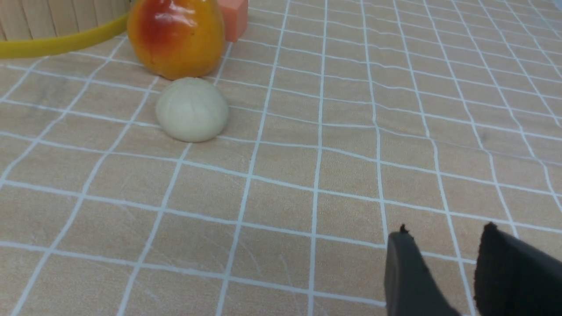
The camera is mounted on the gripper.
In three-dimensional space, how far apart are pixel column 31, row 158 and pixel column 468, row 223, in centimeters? approximately 30.1 centimeters
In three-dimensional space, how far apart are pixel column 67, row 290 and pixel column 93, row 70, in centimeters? approximately 20.8 centimeters
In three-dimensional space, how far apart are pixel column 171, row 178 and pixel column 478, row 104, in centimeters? approximately 30.7 centimeters
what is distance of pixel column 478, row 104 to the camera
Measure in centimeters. approximately 39.9 centimeters
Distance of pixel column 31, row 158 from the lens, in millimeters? approximately 263 millimeters
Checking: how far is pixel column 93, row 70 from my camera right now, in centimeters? approximately 34.4 centimeters
